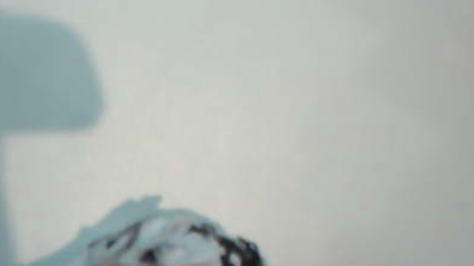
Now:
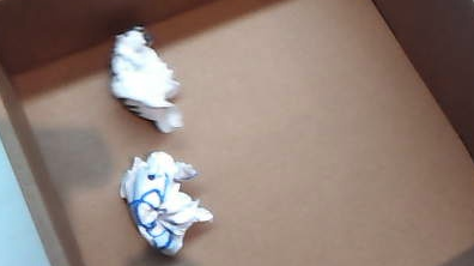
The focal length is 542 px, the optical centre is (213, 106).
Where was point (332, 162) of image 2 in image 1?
out of view
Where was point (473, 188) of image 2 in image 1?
out of view
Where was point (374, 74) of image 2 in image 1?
out of view
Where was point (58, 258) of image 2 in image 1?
out of view
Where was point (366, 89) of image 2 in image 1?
out of view
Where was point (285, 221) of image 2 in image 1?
out of view
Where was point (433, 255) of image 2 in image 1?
out of view
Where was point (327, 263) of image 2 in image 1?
out of view
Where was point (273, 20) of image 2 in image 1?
out of view
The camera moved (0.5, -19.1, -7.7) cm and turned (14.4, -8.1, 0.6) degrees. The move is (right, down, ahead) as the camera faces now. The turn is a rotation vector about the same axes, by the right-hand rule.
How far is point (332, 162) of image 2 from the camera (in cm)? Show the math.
In image 1: out of view, so can't triangulate
Estimated depth ≈ 27.4 cm
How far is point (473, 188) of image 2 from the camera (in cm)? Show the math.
In image 1: out of view, so can't triangulate
Estimated depth ≈ 27.9 cm
